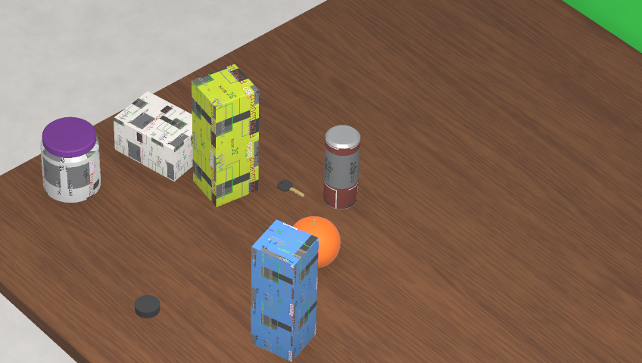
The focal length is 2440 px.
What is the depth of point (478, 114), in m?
3.933
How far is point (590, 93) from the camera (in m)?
3.978
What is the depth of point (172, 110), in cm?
381.9
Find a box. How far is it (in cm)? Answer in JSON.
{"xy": [284, 290], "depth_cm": 343.1}
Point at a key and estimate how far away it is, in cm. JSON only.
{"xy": [288, 186], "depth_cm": 379.2}
